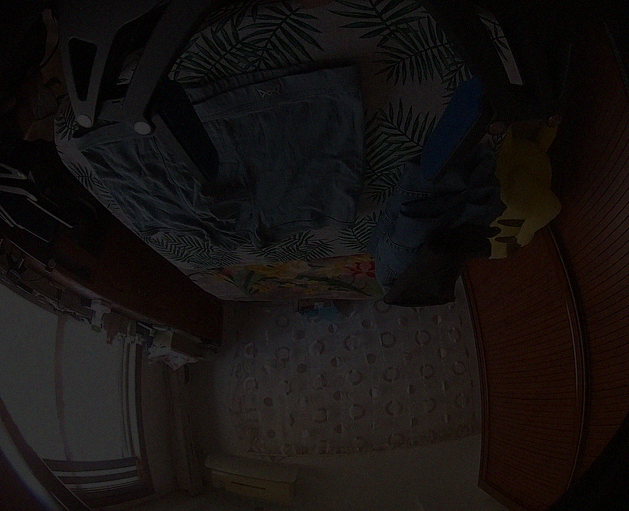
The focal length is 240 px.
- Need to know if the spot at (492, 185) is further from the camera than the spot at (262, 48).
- Yes.
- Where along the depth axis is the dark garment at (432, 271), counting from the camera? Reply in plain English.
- The image puts the dark garment at (432, 271) at a depth of 0.284 m.
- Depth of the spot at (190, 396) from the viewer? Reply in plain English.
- The image puts the spot at (190, 396) at a depth of 1.855 m.
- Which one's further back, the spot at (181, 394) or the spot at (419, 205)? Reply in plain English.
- Ranking the spot at (181, 394) and the spot at (419, 205) by depth, the farther comes out as the spot at (181, 394).
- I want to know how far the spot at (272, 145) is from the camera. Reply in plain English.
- Measured from the camera, the spot at (272, 145) is 0.266 m away.
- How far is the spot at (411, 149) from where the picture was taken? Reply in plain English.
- From where the picture was taken, the spot at (411, 149) is about 0.280 m away.
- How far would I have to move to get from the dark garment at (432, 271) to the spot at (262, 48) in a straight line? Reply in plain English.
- The distance of the dark garment at (432, 271) from the spot at (262, 48) is about 0.313 m.
